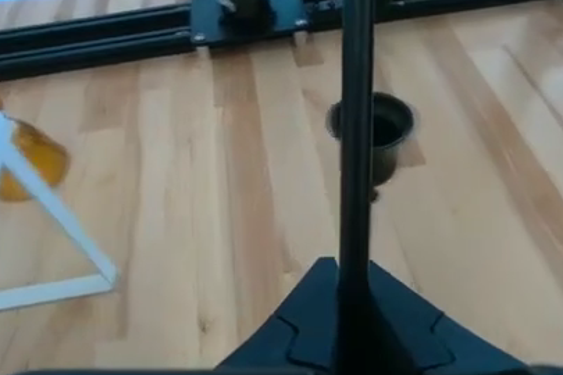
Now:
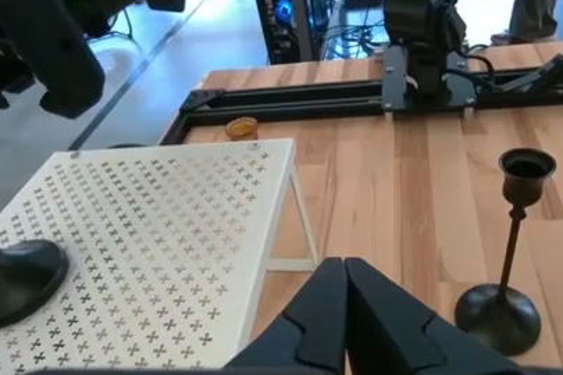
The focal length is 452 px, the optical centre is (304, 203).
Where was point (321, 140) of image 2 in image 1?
[117, 94]
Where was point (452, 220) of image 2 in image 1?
[292, 182]
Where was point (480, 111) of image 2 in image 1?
[314, 35]
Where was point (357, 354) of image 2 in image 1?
on the gripper
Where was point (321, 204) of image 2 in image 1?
[121, 185]
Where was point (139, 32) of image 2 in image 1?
out of view
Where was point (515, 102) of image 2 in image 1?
[352, 19]
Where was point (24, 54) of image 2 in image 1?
moved
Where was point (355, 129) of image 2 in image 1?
[162, 74]
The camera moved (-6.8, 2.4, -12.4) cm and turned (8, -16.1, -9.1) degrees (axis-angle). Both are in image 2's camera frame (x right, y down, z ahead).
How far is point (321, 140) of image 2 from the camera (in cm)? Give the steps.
In image 1: (117, 94)
Lens distortion: small
Without the rotation = (117, 94) rotated by (-8, 16.1, 9.1) degrees = (269, 148)
Shift in x = 269 - 321 = -52 px
Pixels from centre = 269 - 304 = -35 px
Depth = (focal length * move right - pixels from centre * move ahead) / shift = (452 * (-6.8) - (-35) * (-12.4)) / (-52) = (-3073.6 - 434) / (-52) = -3507.6 / (-52) = 67.5 cm
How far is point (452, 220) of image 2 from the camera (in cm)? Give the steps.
In image 1: (292, 182)
Lens distortion: small
Without the rotation = (292, 182) rotated by (-8, 16.1, 9.1) degrees = (420, 254)
Shift in y = 254 - 220 = 34 px
Pixels from centre = 254 - 203 = 51 px
Depth = (focal length * move down - pixels from centre * move ahead) / shift = (452 * 2.4 - 51 * (-12.4)) / 34 = (1084.8 - (-632.4)) / 34 = 1717.2 / 34 = 50.5 cm
